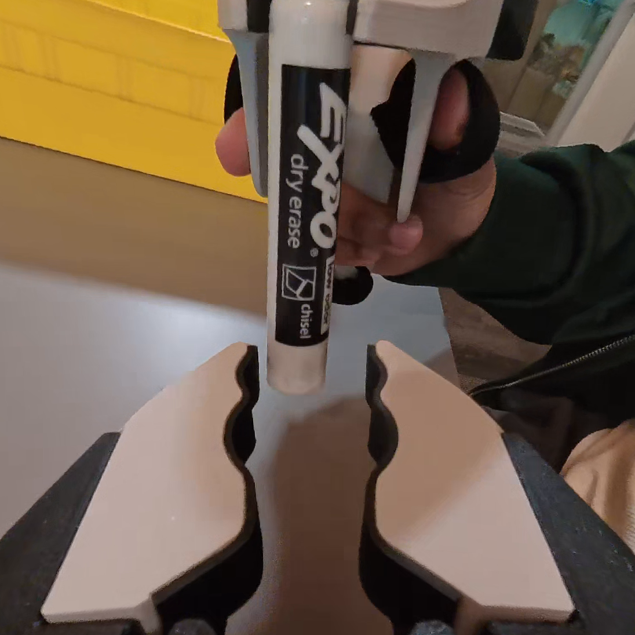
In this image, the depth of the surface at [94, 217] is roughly 12.5 inches.
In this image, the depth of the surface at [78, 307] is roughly 9.8 inches.
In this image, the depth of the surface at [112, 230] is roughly 12.2 inches.
